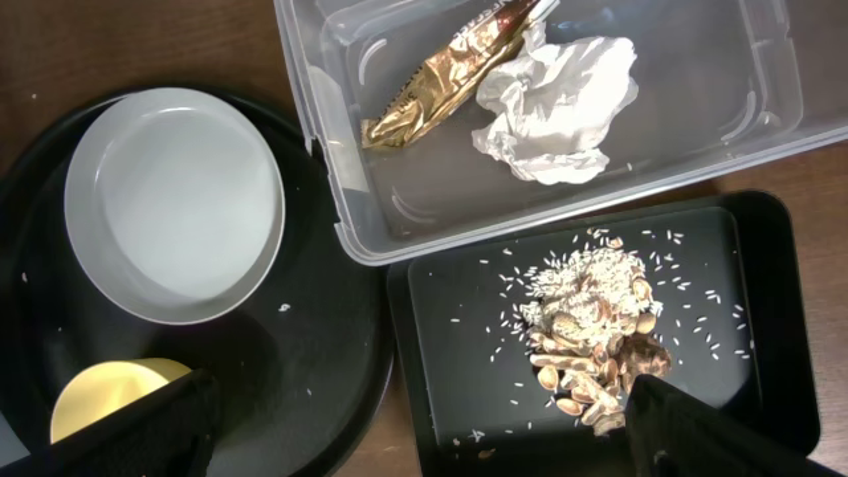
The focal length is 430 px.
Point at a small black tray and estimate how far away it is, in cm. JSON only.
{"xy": [734, 253], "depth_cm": 31.7}
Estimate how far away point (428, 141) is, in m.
0.334
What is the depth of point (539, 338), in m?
0.324
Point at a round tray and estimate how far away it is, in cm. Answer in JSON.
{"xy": [298, 359], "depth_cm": 35.4}
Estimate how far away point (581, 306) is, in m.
0.320
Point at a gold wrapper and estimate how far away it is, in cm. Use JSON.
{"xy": [486, 41], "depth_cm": 30.2}
